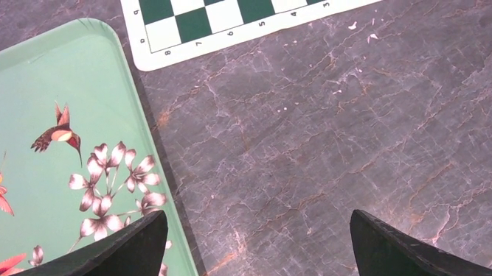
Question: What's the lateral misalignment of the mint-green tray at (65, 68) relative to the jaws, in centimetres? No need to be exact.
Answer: 23 cm to the left, roughly.

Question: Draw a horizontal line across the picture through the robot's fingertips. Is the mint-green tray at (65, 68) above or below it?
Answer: In the picture, the mint-green tray at (65, 68) is above the robot's fingertips.

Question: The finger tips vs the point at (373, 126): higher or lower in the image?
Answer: In the image, the finger tips appear lower than the point at (373, 126).

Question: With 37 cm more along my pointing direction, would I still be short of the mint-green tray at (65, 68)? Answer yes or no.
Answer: no

